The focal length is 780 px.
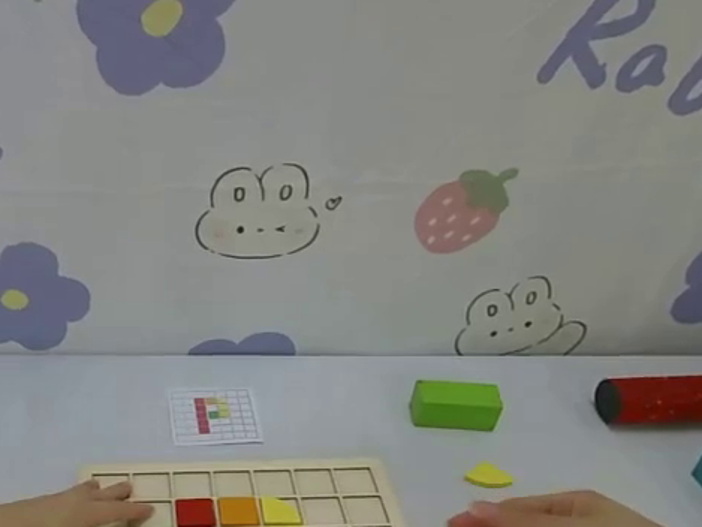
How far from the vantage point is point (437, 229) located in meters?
0.66

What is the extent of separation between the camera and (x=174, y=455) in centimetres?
55.6

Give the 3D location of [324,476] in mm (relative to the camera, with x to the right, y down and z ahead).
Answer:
(-17, 170, 562)

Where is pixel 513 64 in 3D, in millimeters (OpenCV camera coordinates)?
(104, -148, 605)

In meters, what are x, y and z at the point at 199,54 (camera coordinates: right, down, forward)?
(-0.102, -0.156, 0.540)

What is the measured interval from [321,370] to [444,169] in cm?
20.9

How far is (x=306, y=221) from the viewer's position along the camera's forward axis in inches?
24.66

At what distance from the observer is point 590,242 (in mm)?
717

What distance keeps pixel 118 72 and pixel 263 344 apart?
286 millimetres

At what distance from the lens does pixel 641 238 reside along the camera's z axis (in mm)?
731

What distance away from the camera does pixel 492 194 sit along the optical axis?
2.160 feet

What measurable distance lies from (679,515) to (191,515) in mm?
335

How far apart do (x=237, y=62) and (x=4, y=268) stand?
0.25m

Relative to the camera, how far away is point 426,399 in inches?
24.70

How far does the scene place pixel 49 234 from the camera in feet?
1.92

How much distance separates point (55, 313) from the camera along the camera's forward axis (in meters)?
0.62
